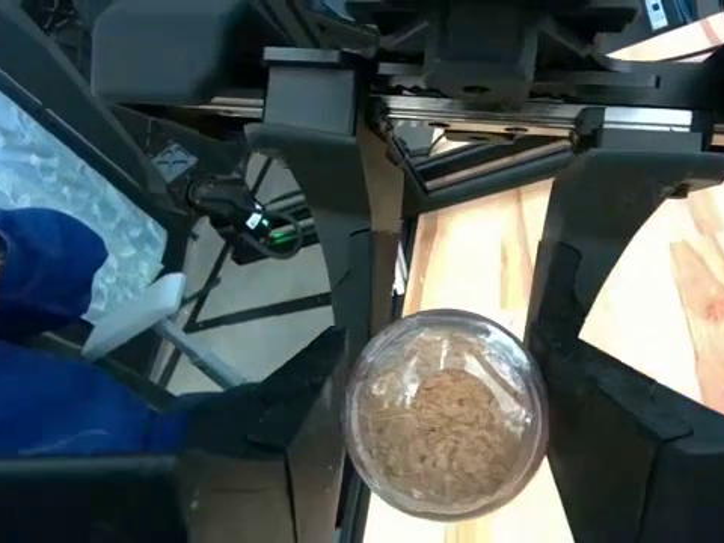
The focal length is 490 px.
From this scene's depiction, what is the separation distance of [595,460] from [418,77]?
9.0 centimetres

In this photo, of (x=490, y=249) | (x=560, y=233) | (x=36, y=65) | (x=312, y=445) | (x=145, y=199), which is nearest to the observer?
(x=312, y=445)

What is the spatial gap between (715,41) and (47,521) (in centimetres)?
62.0

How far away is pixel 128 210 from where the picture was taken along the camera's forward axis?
2.650 meters

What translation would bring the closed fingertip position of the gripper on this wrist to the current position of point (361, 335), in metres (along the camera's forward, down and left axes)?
(0.020, -0.002, 0.020)

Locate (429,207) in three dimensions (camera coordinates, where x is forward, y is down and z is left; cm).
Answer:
(54.5, -7.1, -7.5)

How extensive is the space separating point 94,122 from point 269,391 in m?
3.023

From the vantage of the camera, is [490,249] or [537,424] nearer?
[537,424]

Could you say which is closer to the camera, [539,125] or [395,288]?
[539,125]

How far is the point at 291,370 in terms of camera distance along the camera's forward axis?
83 mm

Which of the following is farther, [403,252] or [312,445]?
[403,252]

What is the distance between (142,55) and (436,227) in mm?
432

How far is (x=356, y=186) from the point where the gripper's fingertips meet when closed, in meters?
0.047

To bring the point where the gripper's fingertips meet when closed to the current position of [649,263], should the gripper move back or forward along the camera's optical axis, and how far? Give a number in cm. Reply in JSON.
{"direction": "forward", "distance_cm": 25.2}

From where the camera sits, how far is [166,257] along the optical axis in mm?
2729

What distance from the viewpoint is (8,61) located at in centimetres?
236.7

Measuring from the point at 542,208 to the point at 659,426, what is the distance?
427 mm

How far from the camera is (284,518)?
2.41 inches

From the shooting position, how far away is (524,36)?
9.7 centimetres

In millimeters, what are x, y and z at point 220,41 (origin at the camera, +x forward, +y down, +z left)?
(110, -50, 31)

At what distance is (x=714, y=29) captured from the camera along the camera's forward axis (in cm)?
47.3

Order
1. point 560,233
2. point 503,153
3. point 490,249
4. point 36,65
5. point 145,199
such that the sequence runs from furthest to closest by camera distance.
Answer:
point 145,199
point 36,65
point 503,153
point 490,249
point 560,233

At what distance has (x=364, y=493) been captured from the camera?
37.5 cm

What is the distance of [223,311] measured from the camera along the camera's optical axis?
7.275 feet

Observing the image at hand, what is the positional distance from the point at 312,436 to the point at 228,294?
7.546ft

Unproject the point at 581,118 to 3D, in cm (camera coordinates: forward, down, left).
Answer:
(11.0, -3.6, -5.1)

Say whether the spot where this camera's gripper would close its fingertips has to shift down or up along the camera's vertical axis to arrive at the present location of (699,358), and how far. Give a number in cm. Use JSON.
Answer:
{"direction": "down", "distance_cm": 3.8}
